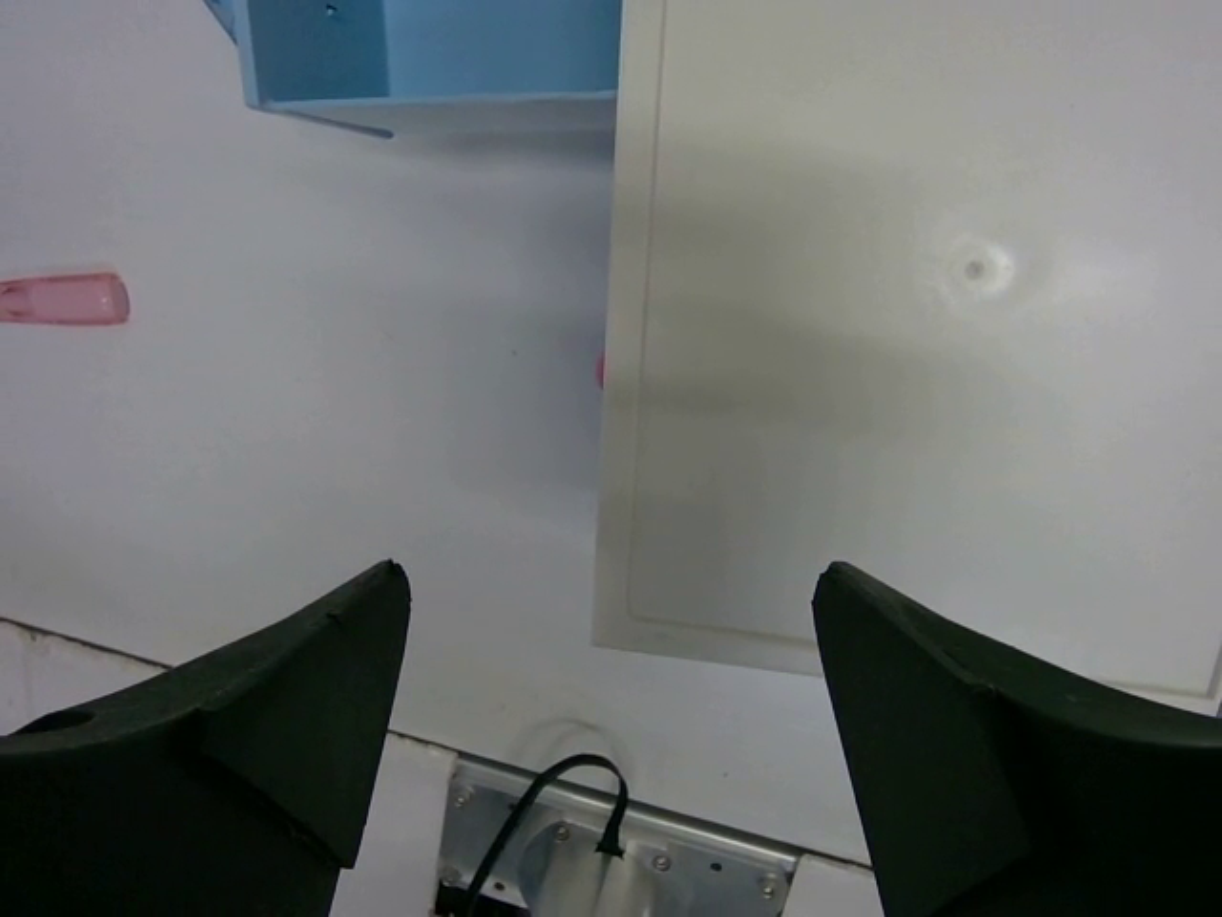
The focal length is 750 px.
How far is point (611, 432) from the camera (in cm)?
20.7
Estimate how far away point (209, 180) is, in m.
0.37
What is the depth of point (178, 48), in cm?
35.6
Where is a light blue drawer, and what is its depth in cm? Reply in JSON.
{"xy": [388, 65], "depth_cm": 26.5}
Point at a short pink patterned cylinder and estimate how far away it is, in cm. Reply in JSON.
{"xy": [73, 297], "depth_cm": 39.0}
